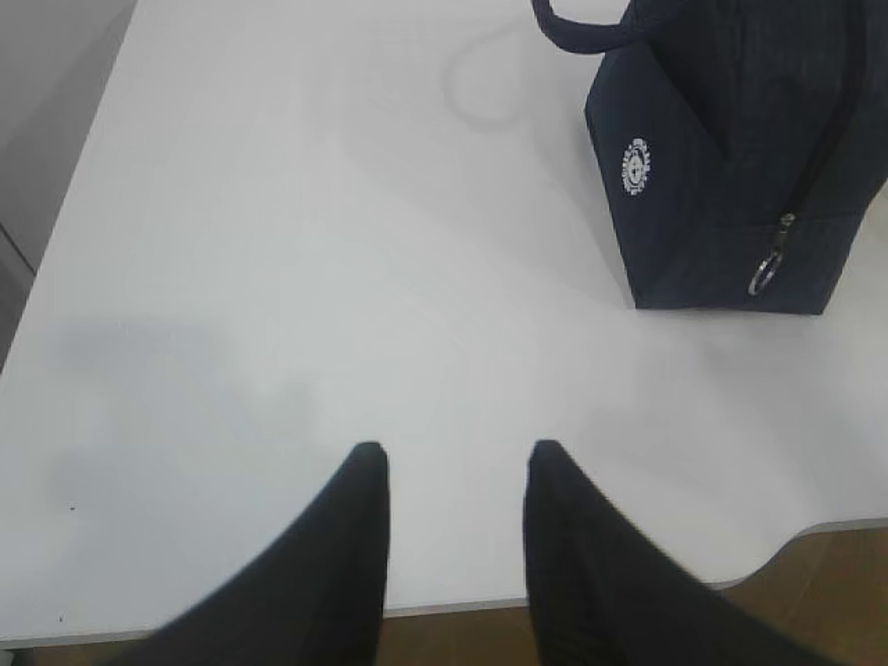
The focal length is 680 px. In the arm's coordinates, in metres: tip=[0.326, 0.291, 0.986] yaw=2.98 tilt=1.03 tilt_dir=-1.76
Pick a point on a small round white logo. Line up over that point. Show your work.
Small round white logo: pixel (638, 165)
Spot straight below the gripper: below the image
Offset right in the image: about 0.120 m
Offset up in the image: about 0.274 m
Image right, in the arm's axes = (cos(yaw), sin(yaw)) = (cos(2.98), sin(2.98)) = (-0.987, 0.161)
Image up, in the arm's axes = (-sin(yaw), cos(yaw)) = (-0.161, -0.987)
Move = offset right * image right + offset up * image up = 0.120 * (-0.987, 0.161) + 0.274 * (-0.161, -0.987) = (-0.163, -0.251) m
New position = tip + move = (0.326, 0.291) + (-0.163, -0.251) = (0.163, 0.040) m
Distance to move = sqrt((-0.163)^2 + (-0.251)^2) = 0.299 m
Lined up before moving (within 0.02 m)? 0.299 >= 0.02, so no
